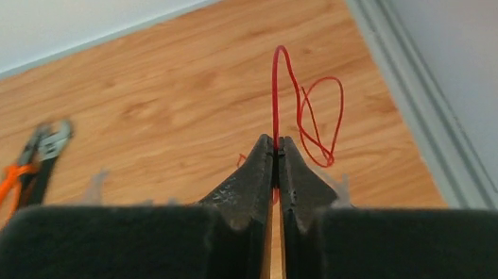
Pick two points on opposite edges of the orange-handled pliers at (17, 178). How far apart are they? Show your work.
Physical size ≈ 4.2 cm
Edge pixels: (6, 172), (31, 186)
Apparent size = √((31 - 6)² + (186 - 172)²) = 29 px
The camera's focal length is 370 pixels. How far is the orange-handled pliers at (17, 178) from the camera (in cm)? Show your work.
Depth = focal length · physical size / apparent size = 370 · 4.2 / 29 = 53.6 cm
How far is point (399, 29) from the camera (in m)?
0.59
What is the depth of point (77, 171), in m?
0.53
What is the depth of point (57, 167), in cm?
53.8
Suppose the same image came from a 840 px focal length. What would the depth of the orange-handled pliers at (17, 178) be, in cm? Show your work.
Depth = focal length · physical size / apparent size = 840 · 4.2 / 29 = 121.7 cm
